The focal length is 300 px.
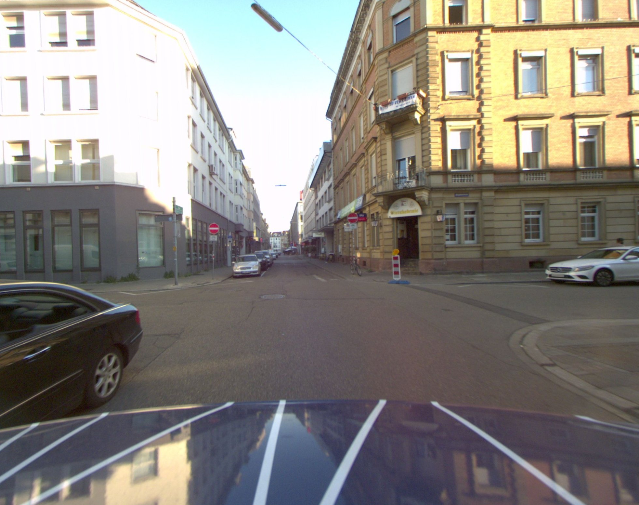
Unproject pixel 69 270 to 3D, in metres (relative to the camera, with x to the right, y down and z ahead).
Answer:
(-13.09, 0.95, 13.87)

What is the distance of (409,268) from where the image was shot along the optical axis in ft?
55.8

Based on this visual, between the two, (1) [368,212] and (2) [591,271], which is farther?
(1) [368,212]

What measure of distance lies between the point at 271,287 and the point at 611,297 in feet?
36.7

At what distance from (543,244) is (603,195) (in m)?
3.98

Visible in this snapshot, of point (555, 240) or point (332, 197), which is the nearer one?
point (555, 240)

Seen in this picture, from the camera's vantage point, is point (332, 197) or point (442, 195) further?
point (332, 197)

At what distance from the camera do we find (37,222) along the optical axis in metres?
14.8

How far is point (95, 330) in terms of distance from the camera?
9.54 feet

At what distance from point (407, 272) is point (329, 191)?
23.0 m

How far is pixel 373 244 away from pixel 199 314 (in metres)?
14.5

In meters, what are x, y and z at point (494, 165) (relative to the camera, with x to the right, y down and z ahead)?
(8.79, -4.47, 16.44)

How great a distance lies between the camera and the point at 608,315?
791 cm

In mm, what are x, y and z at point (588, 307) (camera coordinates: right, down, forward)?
(7101, 1461, 8927)

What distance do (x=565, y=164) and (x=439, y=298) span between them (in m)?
12.5

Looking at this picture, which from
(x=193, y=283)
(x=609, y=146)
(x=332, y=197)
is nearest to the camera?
(x=193, y=283)

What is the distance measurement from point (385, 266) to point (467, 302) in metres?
8.18

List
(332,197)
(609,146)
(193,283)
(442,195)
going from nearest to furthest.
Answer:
1. (193,283)
2. (442,195)
3. (609,146)
4. (332,197)

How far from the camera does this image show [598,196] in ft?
56.4

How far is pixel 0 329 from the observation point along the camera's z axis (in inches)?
103

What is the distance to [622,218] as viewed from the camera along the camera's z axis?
17309 millimetres

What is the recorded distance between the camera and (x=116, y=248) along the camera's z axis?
14002 mm

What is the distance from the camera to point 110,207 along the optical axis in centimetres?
1388
